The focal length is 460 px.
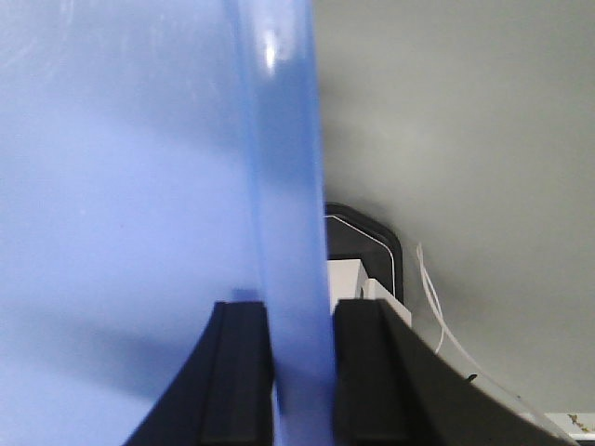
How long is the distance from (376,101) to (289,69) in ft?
2.953

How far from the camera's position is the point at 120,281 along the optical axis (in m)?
0.141

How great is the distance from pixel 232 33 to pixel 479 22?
100.5 cm

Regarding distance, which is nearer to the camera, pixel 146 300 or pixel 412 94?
pixel 146 300

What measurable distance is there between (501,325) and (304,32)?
39.08 inches

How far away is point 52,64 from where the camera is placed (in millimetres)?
128

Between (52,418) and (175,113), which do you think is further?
(52,418)

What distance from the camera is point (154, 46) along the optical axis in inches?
4.93

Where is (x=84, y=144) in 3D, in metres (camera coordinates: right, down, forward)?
(-0.060, -0.018, 0.131)

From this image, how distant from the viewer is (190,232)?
135mm

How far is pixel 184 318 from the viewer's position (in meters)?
0.142

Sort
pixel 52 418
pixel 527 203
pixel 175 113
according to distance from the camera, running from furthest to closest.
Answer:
pixel 527 203
pixel 52 418
pixel 175 113

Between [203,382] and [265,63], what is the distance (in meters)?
0.065

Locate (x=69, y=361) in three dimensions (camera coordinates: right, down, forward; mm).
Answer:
(-73, 50, 149)

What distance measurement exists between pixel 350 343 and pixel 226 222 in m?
0.057

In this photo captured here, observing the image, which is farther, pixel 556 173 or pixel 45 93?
pixel 556 173

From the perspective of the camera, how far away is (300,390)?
0.104 metres

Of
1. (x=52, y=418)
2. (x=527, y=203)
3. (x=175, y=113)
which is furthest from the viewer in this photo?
(x=527, y=203)

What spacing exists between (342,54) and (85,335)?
103.4cm

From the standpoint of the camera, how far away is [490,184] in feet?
2.963

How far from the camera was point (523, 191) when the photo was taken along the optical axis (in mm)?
909

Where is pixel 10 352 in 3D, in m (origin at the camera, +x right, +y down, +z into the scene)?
(-0.094, 0.048, 0.153)

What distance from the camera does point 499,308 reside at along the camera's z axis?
933 mm
